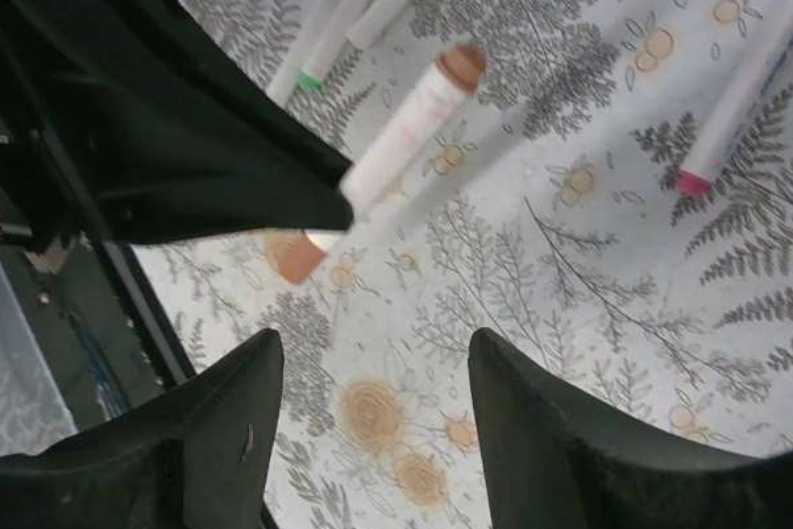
the white marker at <785, 23> separation from fingertips (cm): 18
